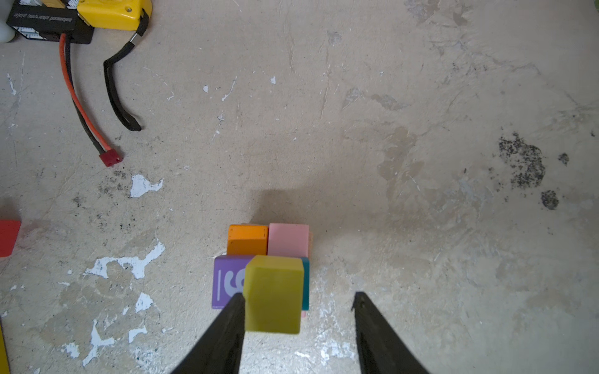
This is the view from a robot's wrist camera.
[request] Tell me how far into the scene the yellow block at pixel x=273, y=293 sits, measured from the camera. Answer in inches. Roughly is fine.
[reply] 4 inches.
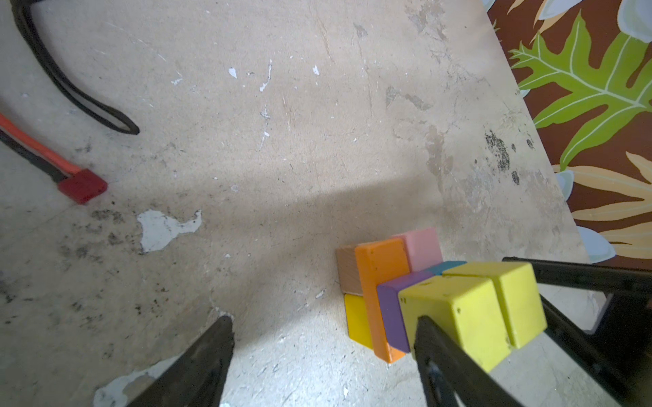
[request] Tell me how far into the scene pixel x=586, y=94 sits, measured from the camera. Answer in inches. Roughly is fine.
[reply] 15 inches.
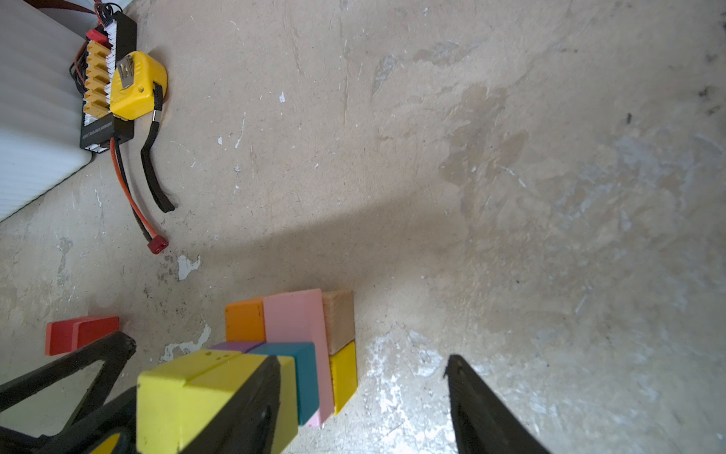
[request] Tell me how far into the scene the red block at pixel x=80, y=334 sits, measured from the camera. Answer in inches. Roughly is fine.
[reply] 9 inches.
